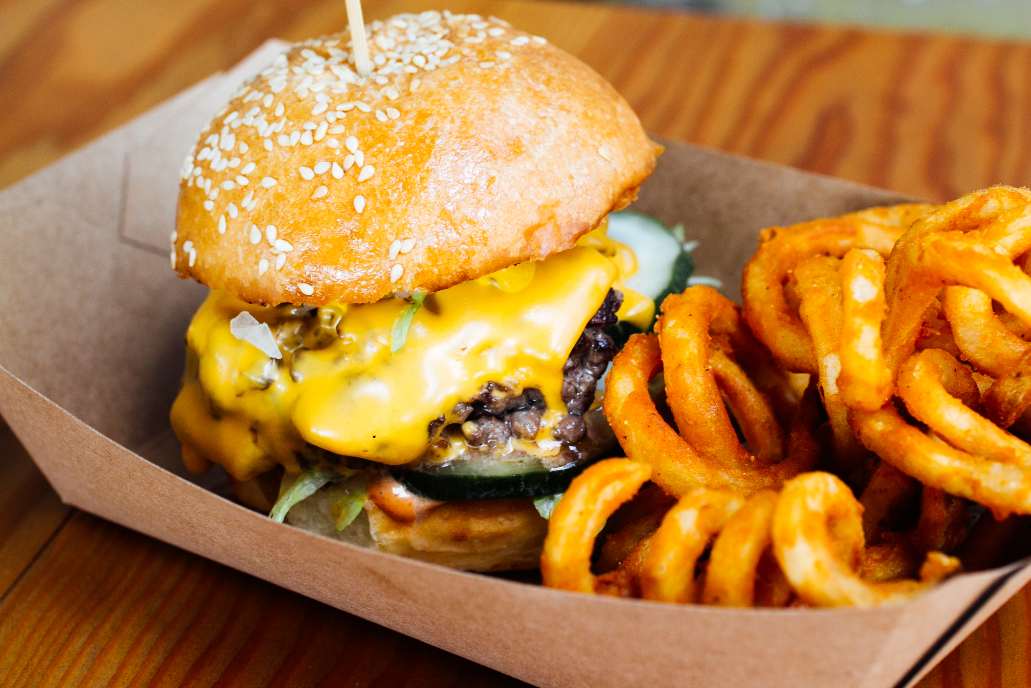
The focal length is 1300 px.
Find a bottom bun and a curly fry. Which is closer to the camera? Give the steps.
Bottom bun: pixel (439, 531), depth: about 30.3 cm
Curly fry: pixel (828, 346), depth: about 26.4 cm
Comparison: 26.4 < 30.3
Answer: curly fry
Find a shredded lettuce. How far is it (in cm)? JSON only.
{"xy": [299, 491], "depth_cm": 30.4}
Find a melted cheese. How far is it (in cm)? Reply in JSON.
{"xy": [379, 380], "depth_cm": 29.0}
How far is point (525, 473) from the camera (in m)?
0.29
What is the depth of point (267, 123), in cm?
30.0
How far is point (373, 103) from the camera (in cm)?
29.4
